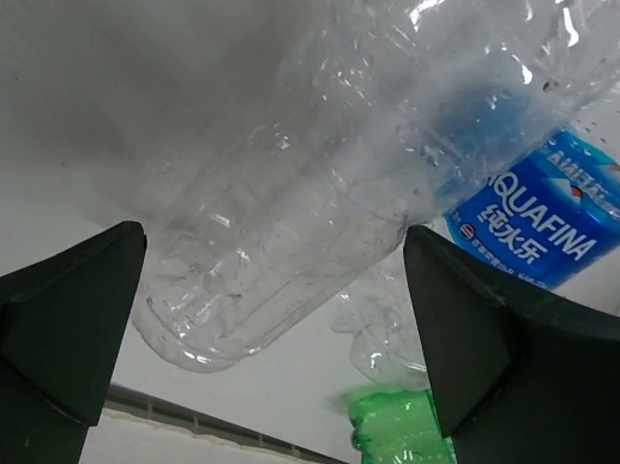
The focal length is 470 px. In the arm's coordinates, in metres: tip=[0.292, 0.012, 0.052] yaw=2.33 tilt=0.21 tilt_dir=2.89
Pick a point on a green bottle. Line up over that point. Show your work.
Green bottle: at (395, 422)
Where the gripper would land: (255, 150)
Error right in the picture ≈ 0.091 m
Error up in the picture ≈ -0.269 m
Picture right, in the arm's axes = (cos(yaw), sin(yaw)) = (cos(2.33), sin(2.33)) = (-0.688, 0.725)
Picture up, in the arm's axes = (-sin(yaw), cos(yaw)) = (-0.725, -0.688)
Move = error right × picture right + error up × picture up = 0.091 × (-0.688, 0.725) + (-0.269) × (-0.725, -0.688) = (0.132, 0.251) m
New position = tip + move = (0.292, 0.012) + (0.132, 0.251) = (0.424, 0.263) m
Length of the move = √(0.132² + 0.251²) = 0.284 m
Already lined up (within 0.02 m)? 0.284 ≥ 0.02, so no
